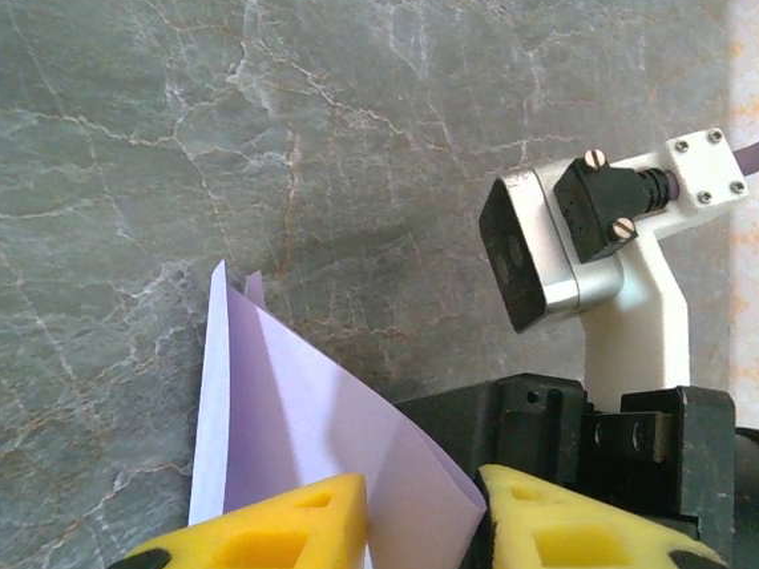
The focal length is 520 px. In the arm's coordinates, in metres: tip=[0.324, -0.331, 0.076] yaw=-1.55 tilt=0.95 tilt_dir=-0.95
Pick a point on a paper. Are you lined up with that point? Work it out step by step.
Paper: at (295, 422)
Spot straight below the gripper: (415, 494)
Offset right in the picture ~ -0.005 m
Offset up in the picture ~ 0.011 m
Picture right, in the arm's axes = (cos(yaw), sin(yaw)) = (cos(-1.55), sin(-1.55)) = (0.021, -1.000)
Picture up, in the arm's axes = (-sin(yaw), cos(yaw)) = (1.000, 0.021)
Move = offset right * picture right + offset up * picture up = -0.005 * (0.021, -1.000) + 0.011 * (1.000, 0.021) = (0.011, 0.005) m
Target = tip + move = (0.324, -0.331) + (0.011, 0.005) = (0.335, -0.326) m
Distance to move = sqrt(0.011**2 + 0.005**2) = 0.012 m
Lined up (within 0.02 m)? 0.012 < 0.02, so yes
